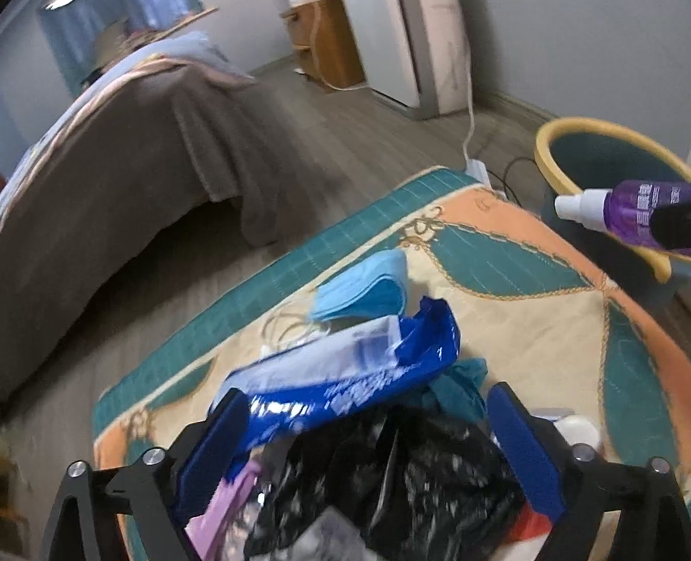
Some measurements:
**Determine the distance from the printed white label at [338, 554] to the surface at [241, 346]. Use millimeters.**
185 millimetres.

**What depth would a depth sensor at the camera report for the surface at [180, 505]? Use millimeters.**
55 millimetres.

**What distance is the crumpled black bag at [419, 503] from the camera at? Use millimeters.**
106 millimetres.

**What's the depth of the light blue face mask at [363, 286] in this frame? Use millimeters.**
210 millimetres.

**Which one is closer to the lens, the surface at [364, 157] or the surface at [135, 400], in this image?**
The surface at [135, 400].

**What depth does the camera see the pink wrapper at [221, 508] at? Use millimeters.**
140 millimetres.

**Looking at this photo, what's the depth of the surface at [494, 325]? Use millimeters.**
200 millimetres.

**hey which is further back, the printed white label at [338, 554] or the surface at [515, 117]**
The surface at [515, 117].

